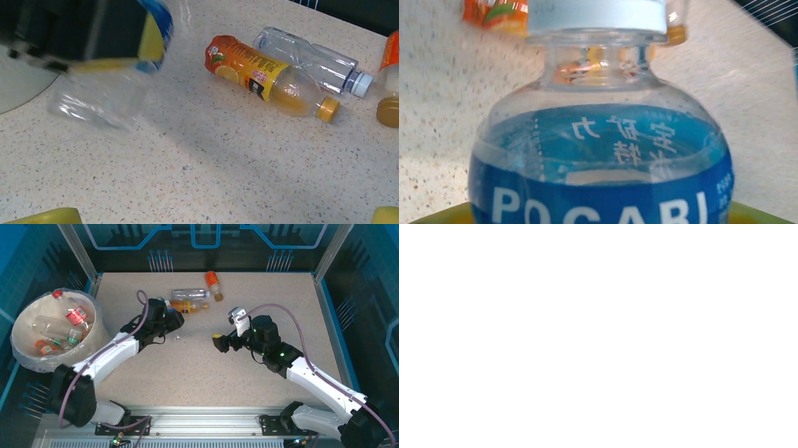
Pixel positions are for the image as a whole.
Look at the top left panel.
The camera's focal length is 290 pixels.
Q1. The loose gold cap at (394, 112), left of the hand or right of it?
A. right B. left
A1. A.

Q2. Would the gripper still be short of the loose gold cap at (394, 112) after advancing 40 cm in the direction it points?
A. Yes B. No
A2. B.

